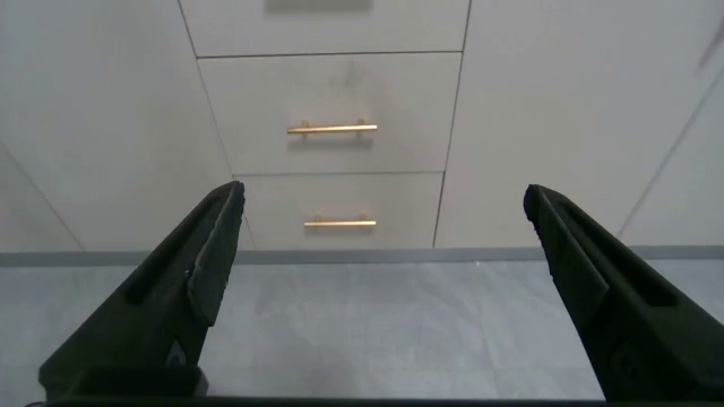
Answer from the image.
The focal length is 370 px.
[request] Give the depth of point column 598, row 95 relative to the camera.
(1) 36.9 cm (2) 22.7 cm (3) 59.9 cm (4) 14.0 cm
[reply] 3
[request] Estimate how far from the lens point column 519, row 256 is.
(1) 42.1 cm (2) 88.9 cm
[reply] 2
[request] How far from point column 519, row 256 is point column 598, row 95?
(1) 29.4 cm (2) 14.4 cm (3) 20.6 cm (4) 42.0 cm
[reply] 4
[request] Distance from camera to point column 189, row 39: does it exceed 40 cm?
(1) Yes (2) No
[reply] 1
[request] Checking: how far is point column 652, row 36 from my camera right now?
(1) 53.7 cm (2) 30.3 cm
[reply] 1
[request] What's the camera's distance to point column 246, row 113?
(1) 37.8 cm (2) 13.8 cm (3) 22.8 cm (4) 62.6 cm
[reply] 4
